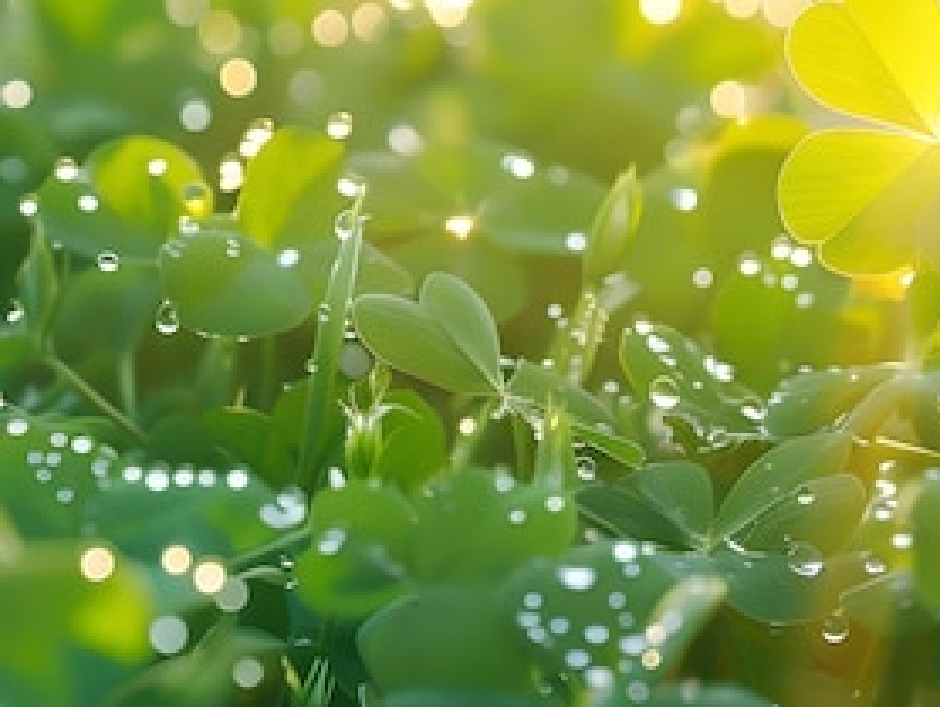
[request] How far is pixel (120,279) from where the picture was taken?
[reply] About 32.7 centimetres.
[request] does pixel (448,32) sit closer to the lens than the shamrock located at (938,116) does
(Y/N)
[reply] N.
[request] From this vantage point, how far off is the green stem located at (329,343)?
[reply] About 30.1 centimetres.
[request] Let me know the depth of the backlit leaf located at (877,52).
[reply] About 31.9 centimetres.
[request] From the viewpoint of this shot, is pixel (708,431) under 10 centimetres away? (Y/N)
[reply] N.
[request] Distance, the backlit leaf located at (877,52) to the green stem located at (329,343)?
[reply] About 5.7 centimetres.
